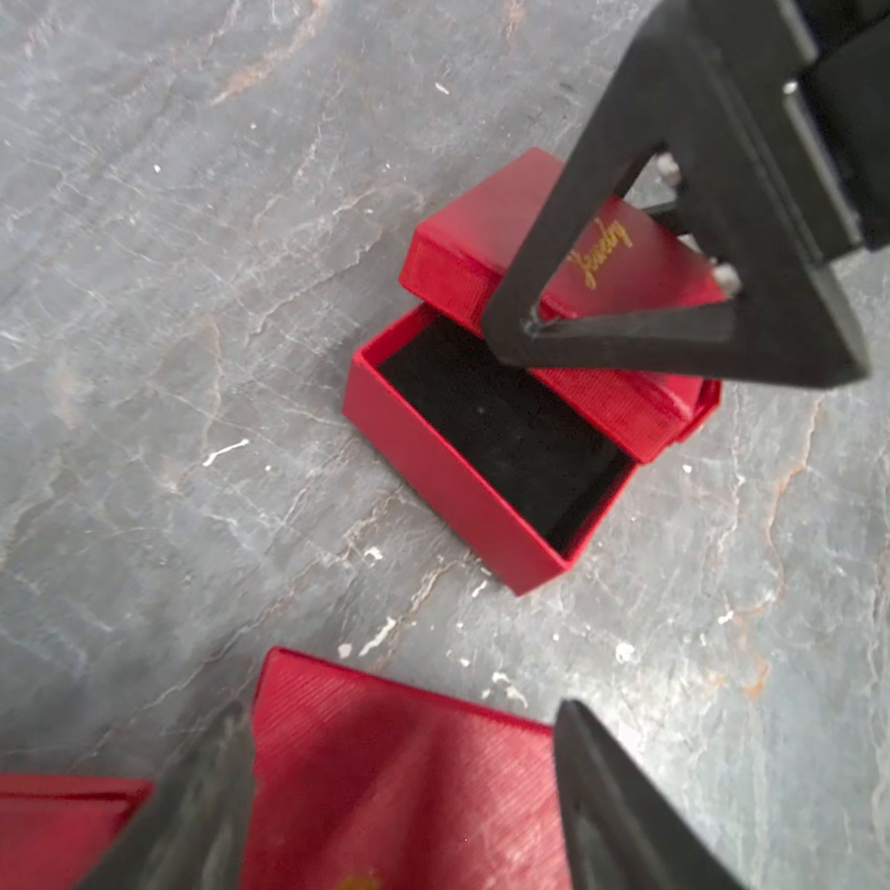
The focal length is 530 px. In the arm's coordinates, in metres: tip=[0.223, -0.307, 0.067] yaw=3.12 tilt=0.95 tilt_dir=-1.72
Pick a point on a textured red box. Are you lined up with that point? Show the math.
Textured red box: at (403, 779)
Where the gripper would land if it went straight down: (380, 718)
Offset right in the image ≈ 0.005 m
Offset up in the image ≈ -0.011 m
Image right, in the arm's axes = (cos(yaw), sin(yaw)) = (cos(3.12), sin(3.12)) = (-1.000, 0.022)
Image up, in the arm's axes = (-sin(yaw), cos(yaw)) = (-0.022, -1.000)
Move = offset right × image right + offset up × image up = 0.005 × (-1.000, 0.022) + (-0.011) × (-0.022, -1.000) = (-0.005, 0.011) m
Goal = tip + move = (0.223, -0.307) + (-0.005, 0.011) = (0.218, -0.296) m
Length of the move = √((-0.005)² + 0.011²) = 0.012 m
Lined up (within 0.02 m)? 0.012 < 0.02, so yes
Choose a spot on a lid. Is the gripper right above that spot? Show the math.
Lid: at (631, 269)
Where the gripper would land if it went straight down: (380, 718)
Offset right in the image ≈ 0.070 m
Offset up in the image ≈ 0.111 m
Image right, in the arm's axes = (cos(yaw), sin(yaw)) = (cos(3.12), sin(3.12)) = (-1.000, 0.022)
Image up, in the arm's axes = (-sin(yaw), cos(yaw)) = (-0.022, -1.000)
Move = offset right × image right + offset up × image up = 0.070 × (-1.000, 0.022) + 0.111 × (-0.022, -1.000) = (-0.072, -0.109) m
Goal = tip + move = (0.223, -0.307) + (-0.072, -0.109) = (0.151, -0.416) m
Length of the move = √((-0.072)² + (-0.109)²) = 0.131 m
Lined up (within 0.02 m)? 0.131 ≥ 0.02, so no
